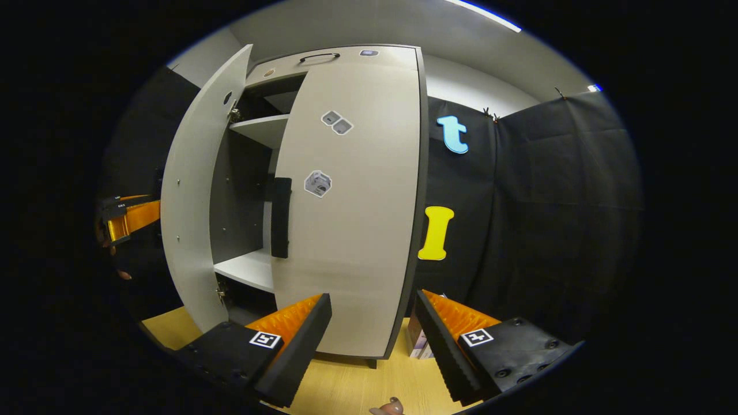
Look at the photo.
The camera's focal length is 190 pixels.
(1) distance from camera to the point at (220, 214)?
Solution: Looks like 386 mm.
(2) Is the point at (395, 231) nearer than 700 mm to the camera or not? (Y/N)
Solution: Y
(3) depth from camera for the point at (273, 122)
Solution: Close to 367 mm.
(4) More than 560 mm between the camera and the point at (367, 317)? (Y/N)
Solution: N
(5) distance from camera to the point at (256, 335)?
Solution: Maybe 61 mm.
